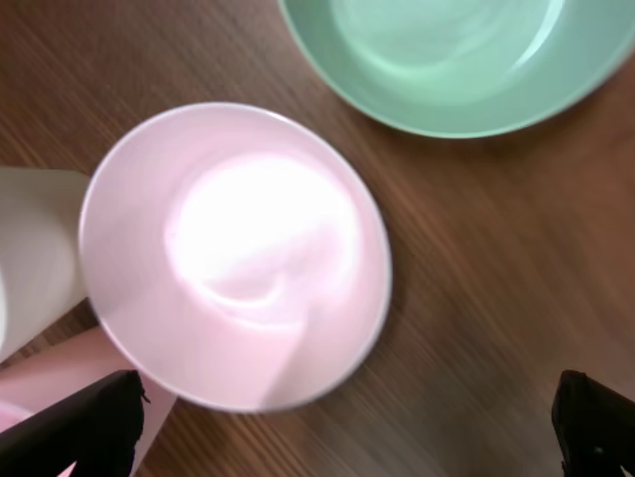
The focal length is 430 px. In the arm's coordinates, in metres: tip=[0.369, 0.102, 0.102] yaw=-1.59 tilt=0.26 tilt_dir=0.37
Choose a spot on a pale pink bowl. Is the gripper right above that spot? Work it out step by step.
Pale pink bowl: at (237, 263)
Going straight down, the gripper lands at: (371, 273)
Offset right in the image ~ -0.064 m
Offset up in the image ~ -0.001 m
Image right, in the arm's axes = (cos(yaw), sin(yaw)) = (cos(-1.59), sin(-1.59)) = (-0.019, -1.000)
Image up, in the arm's axes = (-sin(yaw), cos(yaw)) = (1.000, -0.019)
Move = offset right * image right + offset up * image up = -0.064 * (-0.019, -1.000) + (-0.001) * (1.000, -0.019) = (0.000, 0.064) m
Goal = tip + move = (0.369, 0.102) + (0.000, 0.064) = (0.369, 0.166) m
Length of the move = sqrt(0.000**2 + 0.064**2) = 0.064 m
Lined up (within 0.02 m)? 0.064 >= 0.02, so no
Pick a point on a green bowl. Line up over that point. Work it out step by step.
Green bowl: at (463, 68)
Going straight down, the gripper lands at: (371, 273)
Offset right in the image ~ 0.035 m
Offset up in the image ~ 0.085 m
Image right, in the arm's axes = (cos(yaw), sin(yaw)) = (cos(-1.59), sin(-1.59)) = (-0.019, -1.000)
Image up, in the arm's axes = (-sin(yaw), cos(yaw)) = (1.000, -0.019)
Move = offset right * image right + offset up * image up = 0.035 * (-0.019, -1.000) + 0.085 * (1.000, -0.019) = (0.084, -0.037) m
Goal = tip + move = (0.369, 0.102) + (0.084, -0.037) = (0.453, 0.065) m
Length of the move = sqrt(0.084**2 + (-0.037)**2) = 0.092 m
Lined up before the move (within 0.02 m)? 0.092 >= 0.02, so no
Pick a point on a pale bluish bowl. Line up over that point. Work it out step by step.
Pale bluish bowl: at (602, 28)
Going straight down, the gripper lands at: (371, 273)
Offset right in the image ~ 0.075 m
Offset up in the image ~ 0.092 m
Image right, in the arm's axes = (cos(yaw), sin(yaw)) = (cos(-1.59), sin(-1.59)) = (-0.019, -1.000)
Image up, in the arm's axes = (-sin(yaw), cos(yaw)) = (1.000, -0.019)
Move = offset right * image right + offset up * image up = 0.075 * (-0.019, -1.000) + 0.092 * (1.000, -0.019) = (0.091, -0.077) m
Goal = tip + move = (0.369, 0.102) + (0.091, -0.077) = (0.460, 0.025) m
Length of the move = sqrt(0.091**2 + (-0.077)**2) = 0.119 m
Lined up before the move (within 0.02 m)? 0.119 >= 0.02, so no
